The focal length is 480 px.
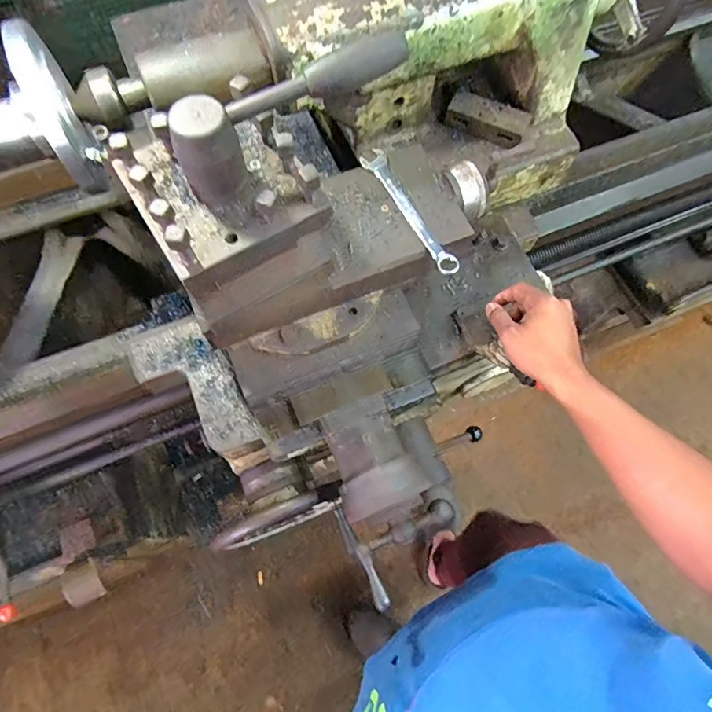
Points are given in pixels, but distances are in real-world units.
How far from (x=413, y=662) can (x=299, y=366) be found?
1.216ft

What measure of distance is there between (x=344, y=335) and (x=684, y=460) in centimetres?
34.9

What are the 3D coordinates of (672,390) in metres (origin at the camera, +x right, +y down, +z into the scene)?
(0.947, 0.105, 1.428)

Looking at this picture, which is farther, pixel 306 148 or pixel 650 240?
pixel 650 240

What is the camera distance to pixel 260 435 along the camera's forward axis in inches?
22.16

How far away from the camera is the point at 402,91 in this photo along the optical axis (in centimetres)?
60.4

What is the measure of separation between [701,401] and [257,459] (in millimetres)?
1378

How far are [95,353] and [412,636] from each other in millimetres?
569

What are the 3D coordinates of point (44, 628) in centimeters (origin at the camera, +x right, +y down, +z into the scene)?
(-81.7, 71.4, 125.0)

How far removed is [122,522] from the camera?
3.105ft

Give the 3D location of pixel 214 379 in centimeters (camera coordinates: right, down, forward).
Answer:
(-17.3, 2.9, 58.7)

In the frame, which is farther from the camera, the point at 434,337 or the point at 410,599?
the point at 410,599

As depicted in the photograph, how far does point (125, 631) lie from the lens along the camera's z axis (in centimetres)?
128.7

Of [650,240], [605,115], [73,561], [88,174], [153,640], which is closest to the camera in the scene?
[88,174]

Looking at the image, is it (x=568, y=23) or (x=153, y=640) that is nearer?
(x=568, y=23)

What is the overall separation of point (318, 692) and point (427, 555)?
17.77 inches

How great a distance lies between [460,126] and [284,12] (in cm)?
28.5

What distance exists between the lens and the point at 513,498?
1.399 m

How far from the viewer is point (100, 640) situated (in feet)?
4.179

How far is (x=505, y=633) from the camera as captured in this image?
16.79 inches

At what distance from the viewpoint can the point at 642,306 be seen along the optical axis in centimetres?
123.1

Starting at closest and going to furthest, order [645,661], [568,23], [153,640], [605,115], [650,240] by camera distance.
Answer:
[645,661] < [568,23] < [605,115] < [650,240] < [153,640]

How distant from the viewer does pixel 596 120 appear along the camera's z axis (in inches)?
37.00
